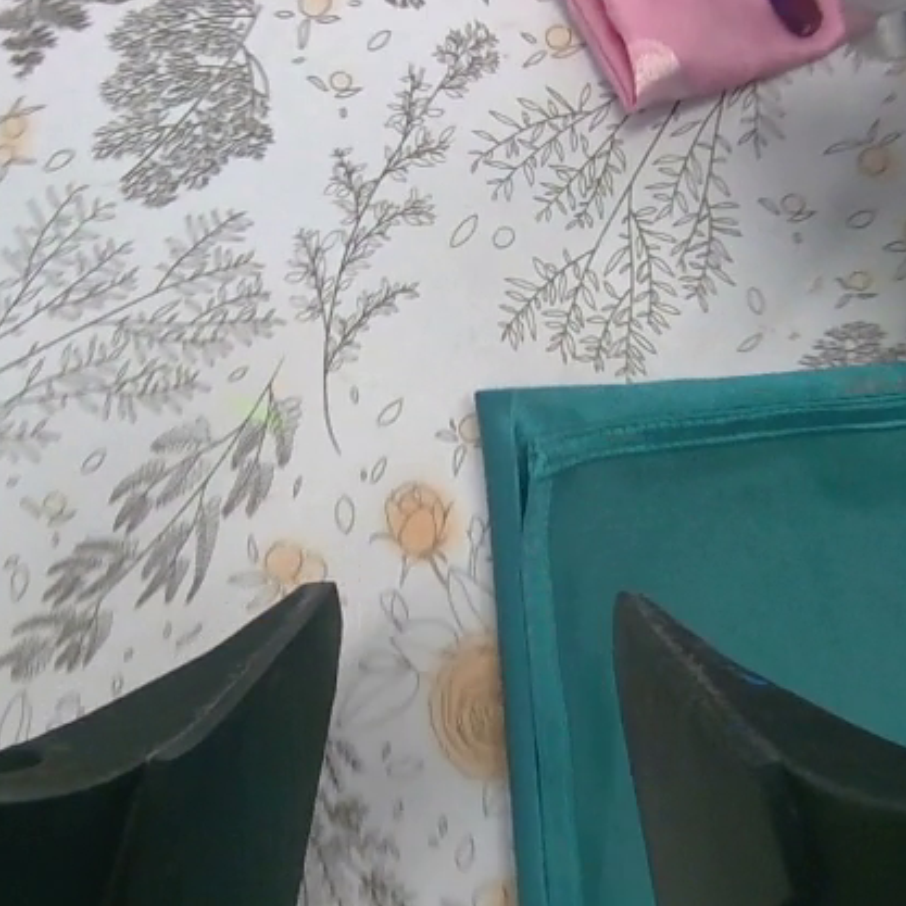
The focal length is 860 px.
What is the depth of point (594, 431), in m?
0.22
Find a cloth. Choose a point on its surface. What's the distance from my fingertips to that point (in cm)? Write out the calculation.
Where the fingertips would meet: at (472, 608), depth ≈ 14.9 cm
Cloth: at (668, 40), depth ≈ 22.6 cm
Ahead = object depth - fingertip depth = 22.6 - 14.9 = 7.7 cm
Right of the fingertips ≈ 5.2 cm
Down from the fingertips ≈ -14.3 cm
Straight-line distance = √(ahead² + right² + down²) = √(7.7² + 5.2² + (-14.3)²) = 17.1 cm
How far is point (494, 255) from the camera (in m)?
0.24
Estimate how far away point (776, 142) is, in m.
0.24
